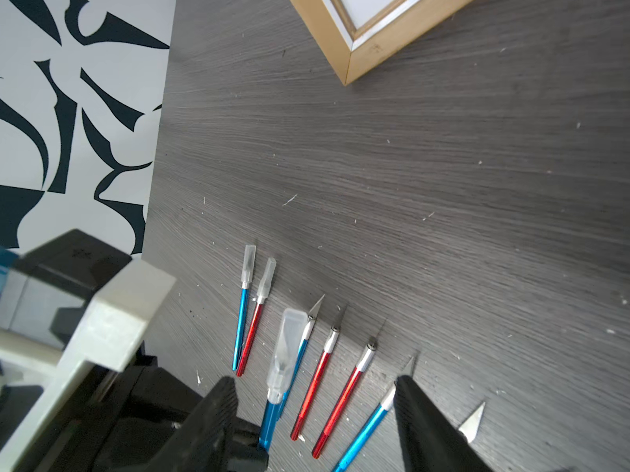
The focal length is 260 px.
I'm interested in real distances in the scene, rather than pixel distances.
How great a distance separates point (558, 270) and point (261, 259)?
25.4 centimetres

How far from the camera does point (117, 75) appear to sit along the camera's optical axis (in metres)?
0.523

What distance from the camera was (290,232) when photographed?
276mm

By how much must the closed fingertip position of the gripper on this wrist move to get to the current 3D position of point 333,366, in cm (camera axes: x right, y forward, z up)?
(1.4, 13.6, -5.6)

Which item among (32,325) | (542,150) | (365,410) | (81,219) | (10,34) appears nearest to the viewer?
(32,325)

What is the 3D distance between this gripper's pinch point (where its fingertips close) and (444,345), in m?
0.114

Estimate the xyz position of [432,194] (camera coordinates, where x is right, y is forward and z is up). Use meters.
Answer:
(0.081, 0.180, 0.026)

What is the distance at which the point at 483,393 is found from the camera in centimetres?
15.5

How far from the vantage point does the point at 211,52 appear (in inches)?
16.23

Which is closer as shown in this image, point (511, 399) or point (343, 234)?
point (511, 399)

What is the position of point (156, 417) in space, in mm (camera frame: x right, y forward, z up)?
(-86, 145, -92)

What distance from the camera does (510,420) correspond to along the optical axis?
0.146 metres

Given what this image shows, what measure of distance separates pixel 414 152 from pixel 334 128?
0.266ft

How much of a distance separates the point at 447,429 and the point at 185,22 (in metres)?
0.651

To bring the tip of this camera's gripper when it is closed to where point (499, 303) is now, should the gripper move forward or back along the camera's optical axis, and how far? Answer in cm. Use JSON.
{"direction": "forward", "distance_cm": 5.7}

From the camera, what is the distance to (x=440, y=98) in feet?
0.588

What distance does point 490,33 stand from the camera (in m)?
0.160

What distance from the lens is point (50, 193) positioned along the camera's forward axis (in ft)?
1.651

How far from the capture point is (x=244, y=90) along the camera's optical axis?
34.3 cm

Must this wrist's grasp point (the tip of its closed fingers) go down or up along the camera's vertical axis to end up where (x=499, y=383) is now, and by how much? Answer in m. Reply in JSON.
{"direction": "down", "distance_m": 0.028}

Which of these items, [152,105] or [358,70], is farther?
[152,105]

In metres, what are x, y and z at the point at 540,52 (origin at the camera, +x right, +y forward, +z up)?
(0.124, 0.144, 0.095)

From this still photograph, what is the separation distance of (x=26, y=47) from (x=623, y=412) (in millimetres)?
780

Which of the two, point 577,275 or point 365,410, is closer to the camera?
point 577,275

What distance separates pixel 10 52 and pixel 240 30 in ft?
1.288

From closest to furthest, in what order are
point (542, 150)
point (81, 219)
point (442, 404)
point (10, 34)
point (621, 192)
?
point (621, 192)
point (542, 150)
point (442, 404)
point (10, 34)
point (81, 219)

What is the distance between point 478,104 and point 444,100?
0.073 feet
